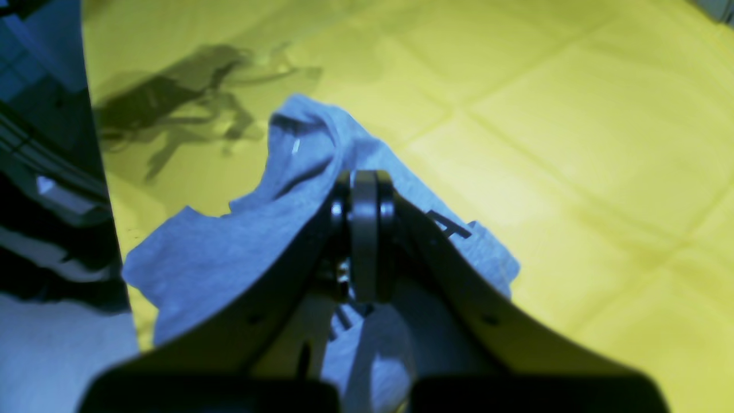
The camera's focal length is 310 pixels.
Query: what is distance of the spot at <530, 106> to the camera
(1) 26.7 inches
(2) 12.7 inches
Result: 2
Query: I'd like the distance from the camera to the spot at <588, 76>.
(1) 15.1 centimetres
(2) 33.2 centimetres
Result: 2
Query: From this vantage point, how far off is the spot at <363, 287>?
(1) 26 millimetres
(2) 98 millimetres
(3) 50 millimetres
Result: 2
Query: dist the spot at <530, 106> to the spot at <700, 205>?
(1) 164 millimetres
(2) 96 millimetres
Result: 1
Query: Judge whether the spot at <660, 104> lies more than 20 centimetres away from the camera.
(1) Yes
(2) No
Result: 1
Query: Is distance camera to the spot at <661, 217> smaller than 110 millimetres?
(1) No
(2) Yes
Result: 1
